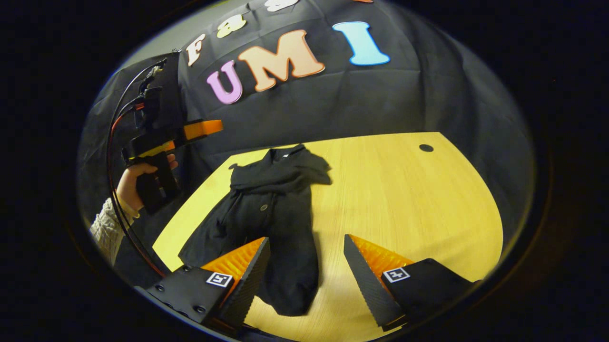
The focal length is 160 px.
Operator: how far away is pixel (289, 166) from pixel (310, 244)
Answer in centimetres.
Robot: 25.8 cm.
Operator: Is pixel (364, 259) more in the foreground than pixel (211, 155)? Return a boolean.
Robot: True
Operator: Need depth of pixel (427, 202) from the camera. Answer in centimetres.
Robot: 27.0 cm.
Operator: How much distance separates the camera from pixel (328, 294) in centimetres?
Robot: 19.4 cm.
